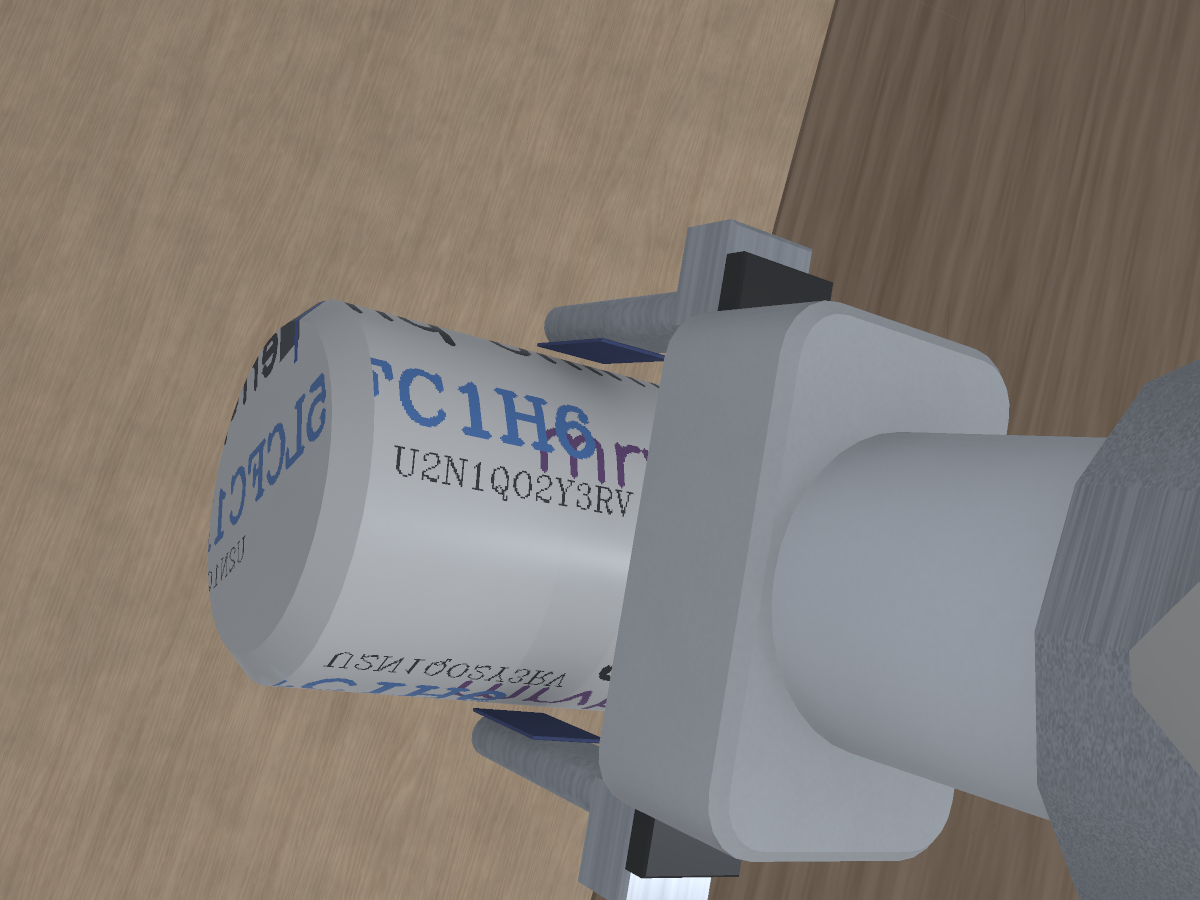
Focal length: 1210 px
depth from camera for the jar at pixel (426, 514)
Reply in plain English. In this image, the depth of the jar at pixel (426, 514) is roughly 23.2 cm.
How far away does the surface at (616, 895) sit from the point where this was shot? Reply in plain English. From where the picture was taken, the surface at (616, 895) is about 21.6 cm away.
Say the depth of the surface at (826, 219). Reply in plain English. Looking through the camera, the surface at (826, 219) is about 64.2 cm away.
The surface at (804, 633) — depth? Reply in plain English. In this image, the depth of the surface at (804, 633) is roughly 16.9 cm.
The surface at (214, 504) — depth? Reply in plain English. The camera sees the surface at (214, 504) at a depth of 28.4 cm.
